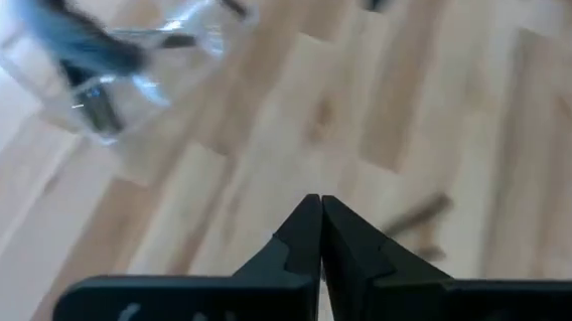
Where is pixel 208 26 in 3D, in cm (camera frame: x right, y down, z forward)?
(-7.4, -12.9, 31.4)

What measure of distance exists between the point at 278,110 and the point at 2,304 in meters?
0.250

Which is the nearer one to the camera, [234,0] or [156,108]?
[156,108]

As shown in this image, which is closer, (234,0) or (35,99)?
(35,99)

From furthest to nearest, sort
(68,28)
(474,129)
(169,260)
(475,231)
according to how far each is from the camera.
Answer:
(474,129)
(475,231)
(169,260)
(68,28)

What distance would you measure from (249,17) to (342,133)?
5.86 inches

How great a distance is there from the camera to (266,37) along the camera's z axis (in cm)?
31.6

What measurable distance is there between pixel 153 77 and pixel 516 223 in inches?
13.75

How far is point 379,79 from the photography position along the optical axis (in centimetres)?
31.3

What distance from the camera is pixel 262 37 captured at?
31.6 cm

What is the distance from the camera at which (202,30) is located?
12.30 inches

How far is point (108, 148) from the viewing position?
0.896ft

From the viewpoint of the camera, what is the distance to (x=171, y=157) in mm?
275

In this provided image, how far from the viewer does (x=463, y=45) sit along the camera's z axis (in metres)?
0.333

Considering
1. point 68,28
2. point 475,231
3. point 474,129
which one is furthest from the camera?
point 474,129

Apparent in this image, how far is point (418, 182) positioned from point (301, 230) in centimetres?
23.9

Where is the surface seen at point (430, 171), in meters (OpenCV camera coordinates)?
(0.131, 0.010, 0.290)

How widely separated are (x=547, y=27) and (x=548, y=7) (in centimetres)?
2.9

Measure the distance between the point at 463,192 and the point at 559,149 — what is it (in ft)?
0.382

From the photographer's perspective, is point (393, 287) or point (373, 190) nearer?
point (393, 287)

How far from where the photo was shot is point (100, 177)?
266 millimetres

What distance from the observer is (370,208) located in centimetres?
27.6

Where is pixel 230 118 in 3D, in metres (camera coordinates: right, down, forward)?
(-0.049, -0.037, 0.290)
